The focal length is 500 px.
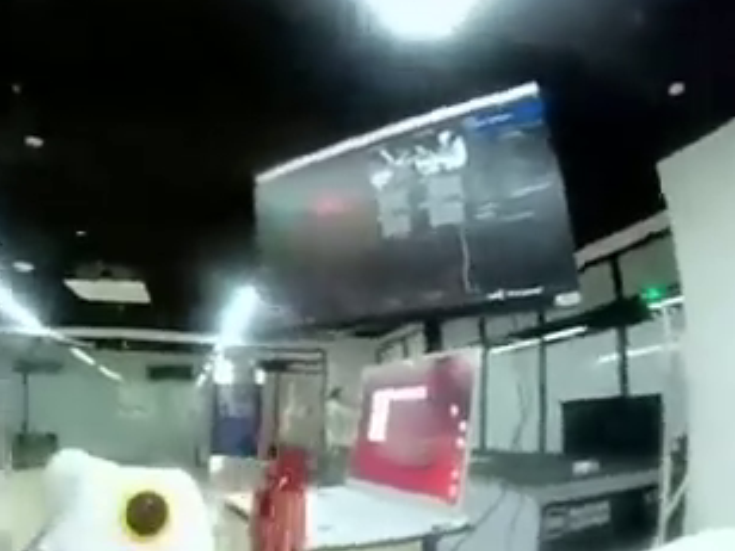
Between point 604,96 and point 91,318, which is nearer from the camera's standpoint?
point 604,96

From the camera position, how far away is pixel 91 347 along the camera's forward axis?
4389 mm

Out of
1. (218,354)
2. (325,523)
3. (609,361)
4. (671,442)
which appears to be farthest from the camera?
(218,354)

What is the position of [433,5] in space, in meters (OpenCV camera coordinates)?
(0.293, -1.066, 1.785)

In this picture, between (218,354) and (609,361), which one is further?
(218,354)

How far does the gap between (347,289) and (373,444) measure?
0.926 ft

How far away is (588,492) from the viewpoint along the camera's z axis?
2.080 metres

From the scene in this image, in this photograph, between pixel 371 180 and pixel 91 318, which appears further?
pixel 91 318

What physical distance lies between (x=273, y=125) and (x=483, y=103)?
2.208m

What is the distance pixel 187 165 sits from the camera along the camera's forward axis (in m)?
3.081

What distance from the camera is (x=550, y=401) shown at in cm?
427.8

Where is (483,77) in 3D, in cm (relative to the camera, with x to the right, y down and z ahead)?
(60.6, -100.6, 238.0)

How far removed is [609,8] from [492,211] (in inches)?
70.84

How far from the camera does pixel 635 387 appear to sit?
3.439 metres

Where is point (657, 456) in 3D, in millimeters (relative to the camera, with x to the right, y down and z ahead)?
(1742, 957, 2475)

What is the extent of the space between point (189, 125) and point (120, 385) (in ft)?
9.634

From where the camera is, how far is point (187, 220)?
12.276 feet

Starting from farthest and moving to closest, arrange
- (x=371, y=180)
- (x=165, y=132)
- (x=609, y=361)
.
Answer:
(x=609, y=361), (x=165, y=132), (x=371, y=180)

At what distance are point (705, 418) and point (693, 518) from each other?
1.777 feet

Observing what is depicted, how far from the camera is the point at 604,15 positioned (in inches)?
73.71

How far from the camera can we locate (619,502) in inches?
86.36

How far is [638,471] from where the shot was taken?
225.4 cm

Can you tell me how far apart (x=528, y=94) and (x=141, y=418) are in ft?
15.434
